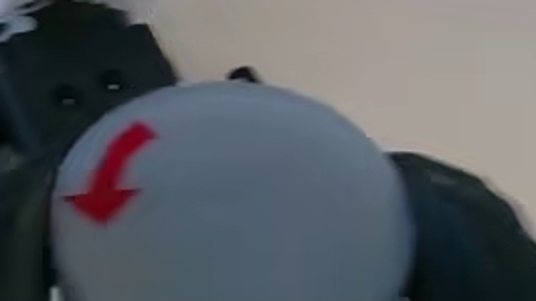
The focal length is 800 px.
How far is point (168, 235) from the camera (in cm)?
10.8
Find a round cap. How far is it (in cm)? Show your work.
Position in the image: (233, 229)
Edge pixels: (53, 245), (411, 245)
Span in the image = 411 - 53 = 358 px
Actual span ~ 4.8 cm
Depth = focal length * actual span / span in the image = 800 * 4.8 / 358 = 10.7 cm
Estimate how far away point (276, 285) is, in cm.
10.1
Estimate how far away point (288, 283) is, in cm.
10.1
